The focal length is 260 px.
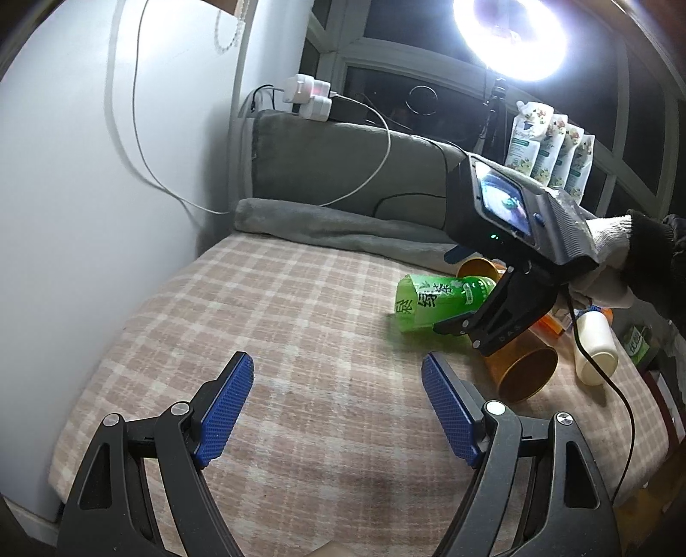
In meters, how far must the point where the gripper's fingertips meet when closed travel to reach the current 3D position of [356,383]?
0.094

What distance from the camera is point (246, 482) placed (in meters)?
0.126

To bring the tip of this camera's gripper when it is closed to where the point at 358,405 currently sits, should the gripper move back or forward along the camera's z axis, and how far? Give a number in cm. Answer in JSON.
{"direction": "forward", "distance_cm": 6.2}

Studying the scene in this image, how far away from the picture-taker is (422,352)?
0.254 m

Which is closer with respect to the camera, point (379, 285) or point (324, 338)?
point (324, 338)

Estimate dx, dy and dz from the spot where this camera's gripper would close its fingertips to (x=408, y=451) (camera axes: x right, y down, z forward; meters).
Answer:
(0.052, 0.088, 0.031)

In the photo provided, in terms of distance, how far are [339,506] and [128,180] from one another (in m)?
0.365

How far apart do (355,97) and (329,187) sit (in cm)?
86.5

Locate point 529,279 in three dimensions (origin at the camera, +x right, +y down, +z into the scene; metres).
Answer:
(0.137, -0.004, 0.153)

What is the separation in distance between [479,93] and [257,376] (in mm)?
1276

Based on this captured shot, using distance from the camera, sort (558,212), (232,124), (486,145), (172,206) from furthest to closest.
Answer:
(486,145), (232,124), (172,206), (558,212)

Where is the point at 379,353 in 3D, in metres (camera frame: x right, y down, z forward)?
(0.040, 0.066, 0.245)

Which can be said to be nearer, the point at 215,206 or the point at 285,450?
the point at 285,450

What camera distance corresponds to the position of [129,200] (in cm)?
22.5

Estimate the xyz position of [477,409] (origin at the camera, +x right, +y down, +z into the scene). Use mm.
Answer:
(47, 42, 73)

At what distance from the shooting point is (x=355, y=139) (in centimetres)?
36.9

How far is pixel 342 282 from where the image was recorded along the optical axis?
0.335 m

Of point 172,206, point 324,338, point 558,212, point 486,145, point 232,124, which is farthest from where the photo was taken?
point 486,145

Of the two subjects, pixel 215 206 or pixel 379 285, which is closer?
pixel 379 285

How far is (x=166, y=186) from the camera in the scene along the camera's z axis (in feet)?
0.935

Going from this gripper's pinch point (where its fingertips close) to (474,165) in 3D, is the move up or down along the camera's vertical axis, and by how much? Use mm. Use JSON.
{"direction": "up", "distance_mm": 121}

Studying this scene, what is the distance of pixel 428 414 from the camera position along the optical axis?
7.52 inches

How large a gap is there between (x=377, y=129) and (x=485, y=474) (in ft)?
1.412

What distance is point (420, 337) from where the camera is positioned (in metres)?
0.271

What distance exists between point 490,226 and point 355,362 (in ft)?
0.527

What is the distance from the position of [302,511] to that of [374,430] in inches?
3.21

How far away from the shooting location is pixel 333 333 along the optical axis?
258 mm
